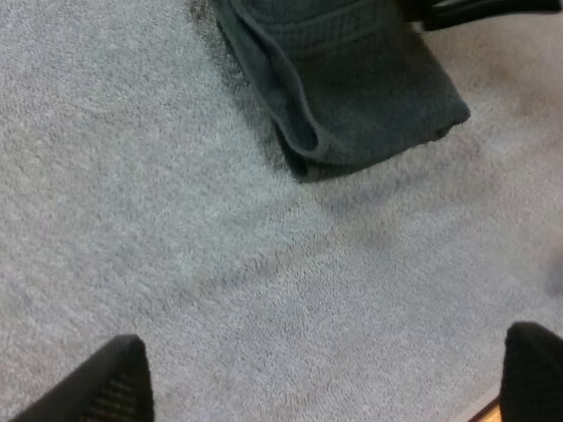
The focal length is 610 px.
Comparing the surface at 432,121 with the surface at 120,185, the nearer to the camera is the surface at 120,185.
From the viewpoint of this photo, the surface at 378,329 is 36.8 centimeters away.
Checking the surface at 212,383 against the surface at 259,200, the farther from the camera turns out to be the surface at 259,200.
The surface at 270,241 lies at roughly 35.8 centimeters from the camera.
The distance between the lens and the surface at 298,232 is 36.7 centimeters.
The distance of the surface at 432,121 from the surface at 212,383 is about 22.9 centimeters.
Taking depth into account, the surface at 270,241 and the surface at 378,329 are 8.6 centimeters apart.
